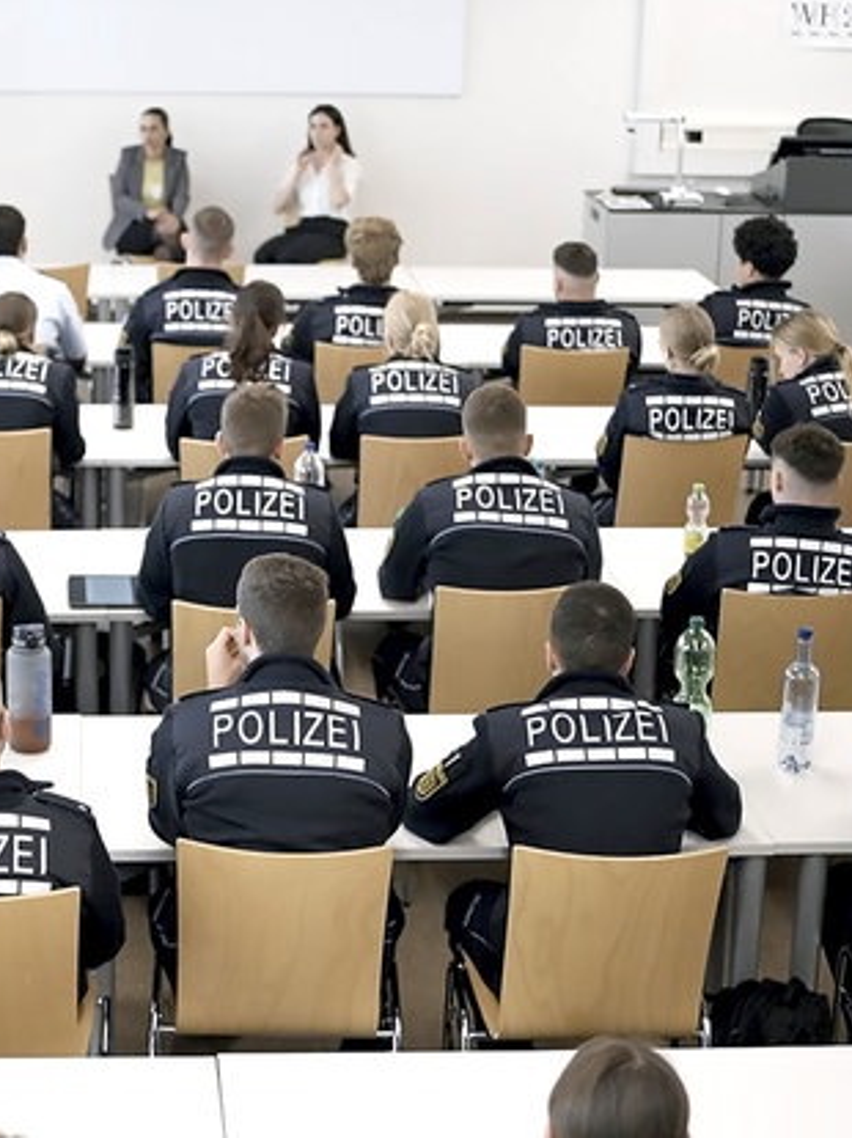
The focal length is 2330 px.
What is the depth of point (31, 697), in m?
4.762
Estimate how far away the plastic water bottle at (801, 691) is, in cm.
482.4
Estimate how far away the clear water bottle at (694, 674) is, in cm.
532.8
